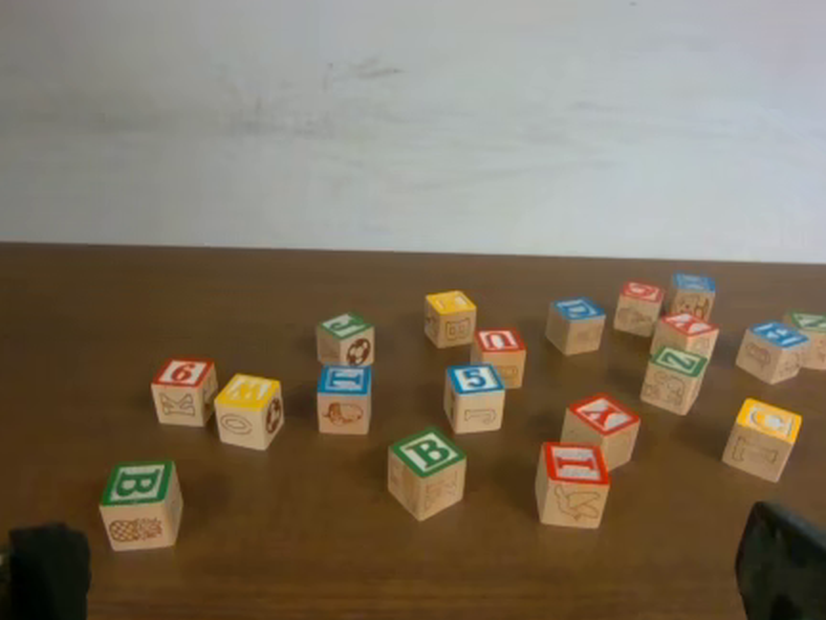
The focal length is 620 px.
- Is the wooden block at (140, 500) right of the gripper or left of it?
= left
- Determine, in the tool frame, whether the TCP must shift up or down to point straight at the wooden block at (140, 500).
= down
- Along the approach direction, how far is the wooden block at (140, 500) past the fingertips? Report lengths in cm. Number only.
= 15.5
